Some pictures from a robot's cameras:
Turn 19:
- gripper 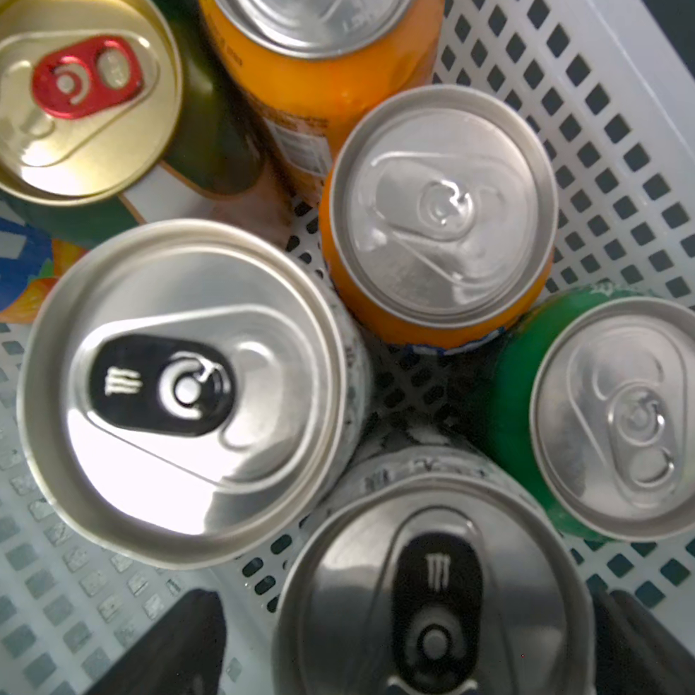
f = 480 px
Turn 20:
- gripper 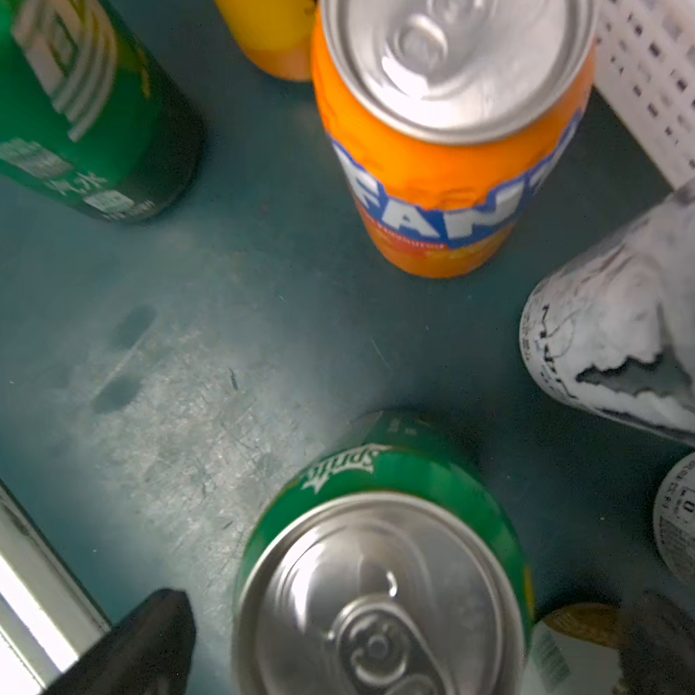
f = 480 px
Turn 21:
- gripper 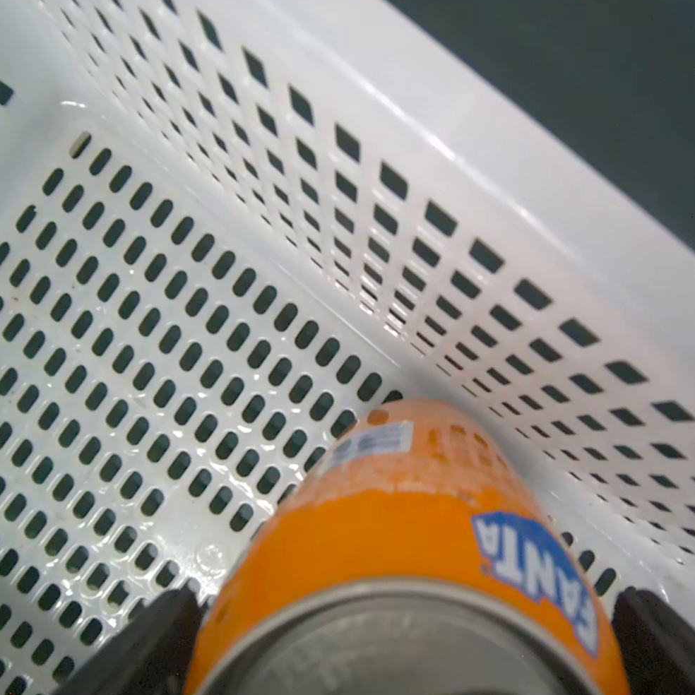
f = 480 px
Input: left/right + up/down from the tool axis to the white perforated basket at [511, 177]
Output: Right: 0.02 m and up: 0.08 m.
